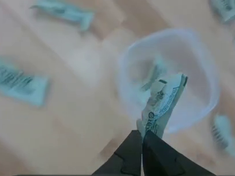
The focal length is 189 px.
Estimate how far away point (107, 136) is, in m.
0.20
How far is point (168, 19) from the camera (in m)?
0.23
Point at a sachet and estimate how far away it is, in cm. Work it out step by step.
Position in the image: (162, 101)
Edges: (147, 100), (172, 111)
Size in pixels = sqrt((172 - 147)^2 + (111 - 100)^2) = 27 px
True size: about 1.5 cm
Distance from the camera = focal length * true size / size in pixels = 189 * 1.5 / 27 = 10.5 cm
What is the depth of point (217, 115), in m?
0.24
